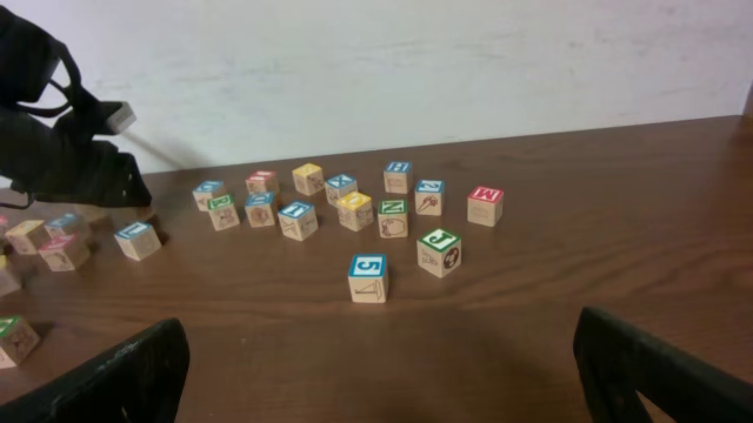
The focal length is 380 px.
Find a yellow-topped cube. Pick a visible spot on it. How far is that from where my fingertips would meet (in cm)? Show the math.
Where the fingertips would meet: at (371, 349), depth ~ 9.5 cm
Yellow-topped cube: at (307, 175), depth ~ 49.8 cm
Forward = object depth - fingertip depth = 49.8 - 9.5 = 40.3 cm
Right of the fingertips ~ -8.4 cm
Down from the fingertips ~ -7.9 cm
Total distance = sqrt(forward**2 + right**2 + down**2) = sqrt(40.3**2 + (-8.4)**2 + (-7.9)**2) = 41.9 cm
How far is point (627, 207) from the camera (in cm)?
41.1
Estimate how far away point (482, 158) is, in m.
0.551
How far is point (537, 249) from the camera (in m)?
0.368
